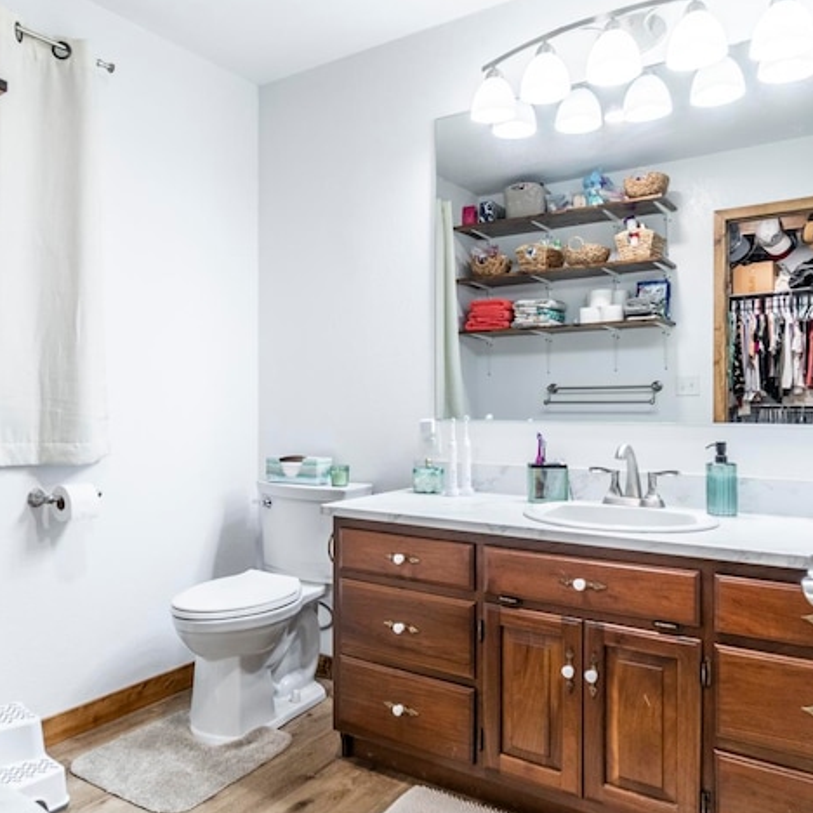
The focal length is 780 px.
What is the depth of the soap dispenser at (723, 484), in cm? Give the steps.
Endpoints: (720, 441), (722, 518)
Real span ≈ 21.4 cm
Apparent span = sqrt((722 - 720)^2 + (518 - 441)^2) = 77 px
Depth = focal length * real span / apparent span = 780 * 21.4 / 77 = 216.8 cm
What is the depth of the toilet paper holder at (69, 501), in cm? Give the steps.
Endpoints: (26, 500), (101, 501)
Real span ≈ 24.1 cm
Apparent span = sqrt((101 - 26)^2 + (501 - 500)^2) = 75 px
Depth = focal length * real span / apparent span = 780 * 24.1 / 75 = 250.6 cm
